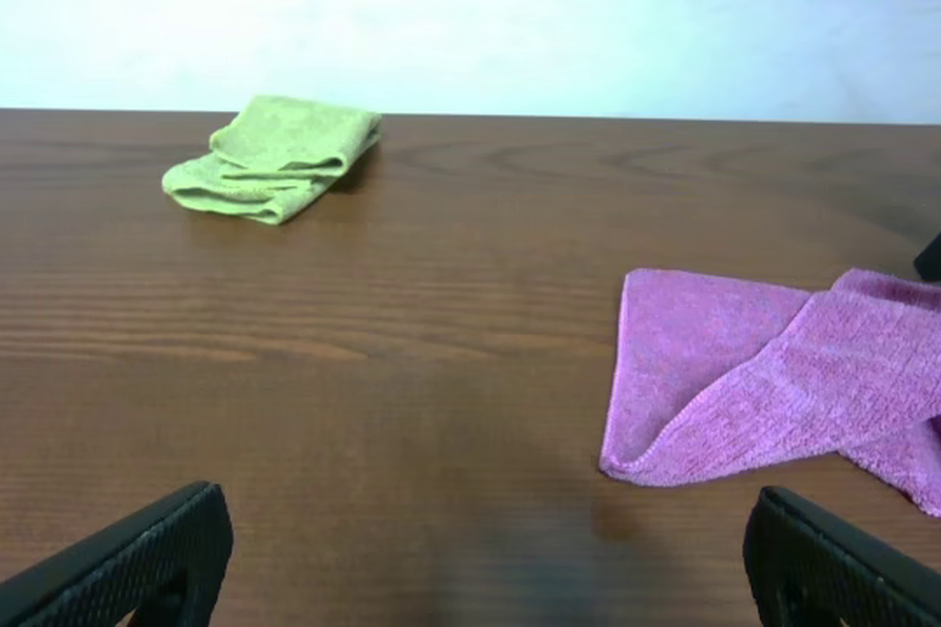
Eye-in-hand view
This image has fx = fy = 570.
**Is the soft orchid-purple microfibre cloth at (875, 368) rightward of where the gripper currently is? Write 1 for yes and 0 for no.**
1

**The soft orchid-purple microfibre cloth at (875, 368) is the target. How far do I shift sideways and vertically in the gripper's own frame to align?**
right: 23.5 centimetres, then down: 10.5 centimetres

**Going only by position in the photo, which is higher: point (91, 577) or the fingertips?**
the fingertips

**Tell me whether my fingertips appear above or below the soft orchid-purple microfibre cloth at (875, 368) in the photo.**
below

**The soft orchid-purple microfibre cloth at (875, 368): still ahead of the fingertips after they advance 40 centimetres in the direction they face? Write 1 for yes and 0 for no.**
0

